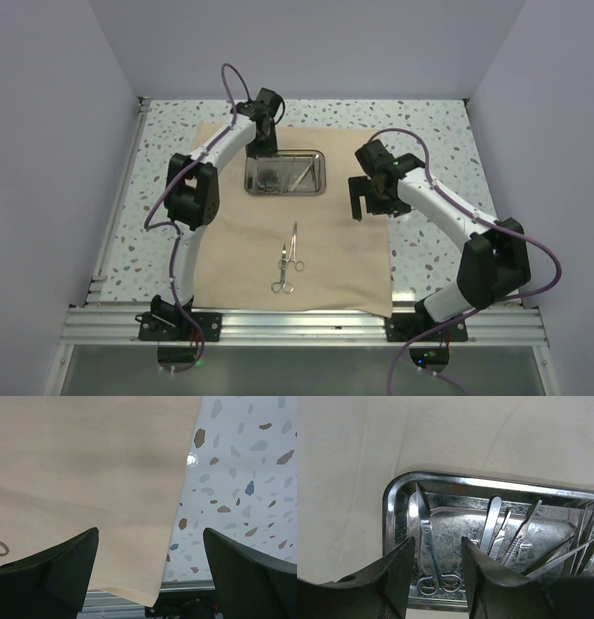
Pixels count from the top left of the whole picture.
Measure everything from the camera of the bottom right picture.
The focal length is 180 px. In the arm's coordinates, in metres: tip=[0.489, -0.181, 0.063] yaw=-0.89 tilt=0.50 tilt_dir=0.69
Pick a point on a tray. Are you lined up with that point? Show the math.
Tray: pixel (389, 503)
Going straight down, the gripper lands at: (440, 519)
Error right in the image: about -0.049 m
Error up in the image: about 0.018 m
Image right, in the arm's axes = (cos(yaw), sin(yaw)) = (cos(-0.89), sin(-0.89)) = (0.629, -0.777)
Image up, in the arm's axes = (-sin(yaw), cos(yaw)) = (0.777, 0.629)
Move = error right * image right + error up * image up = -0.049 * (0.629, -0.777) + 0.018 * (0.777, 0.629) = (-0.017, 0.049) m
Goal = tip + move = (0.489, -0.181) + (-0.017, 0.049) = (0.472, -0.132) m
Distance to move = sqrt((-0.017)^2 + 0.049^2) = 0.052 m
Lined up (within 0.02 m)? 0.052 >= 0.02, so no
